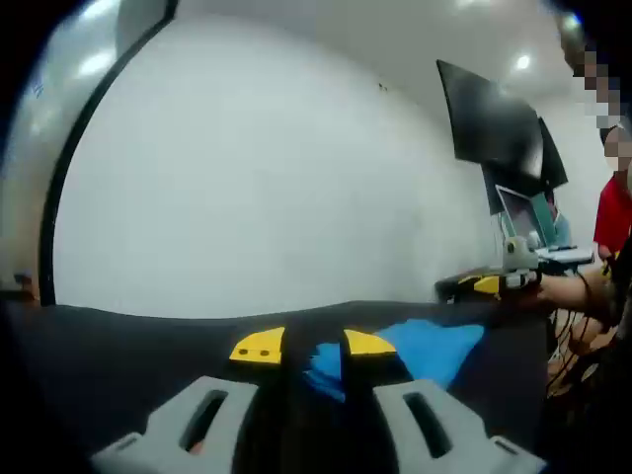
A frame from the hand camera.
What depth would a depth sensor at the camera report for the surface at (221, 225)? No need to be exact.
Answer:
about 607 millimetres
So which is further, the surface at (233, 255) or the surface at (404, 298)?
Answer:
the surface at (404, 298)
What distance is there between the surface at (301, 202) and the surface at (221, 225)? No need to be exact.
Answer:
about 307 millimetres
How far does the surface at (197, 310) lie from the point of view of this shot? No need to be exact.
Answer:
about 524 millimetres
What distance is the surface at (359, 124) from the camera at? No need to be exact.
Answer:
about 1046 millimetres
What is the Euclidean distance between the surface at (357, 60) and the surface at (359, 124)? No need to be exact.
Answer:
about 810 millimetres
In terms of distance from the camera, does the surface at (301, 202) exceed the surface at (357, 60)? Reply YES or NO.
Answer:
NO
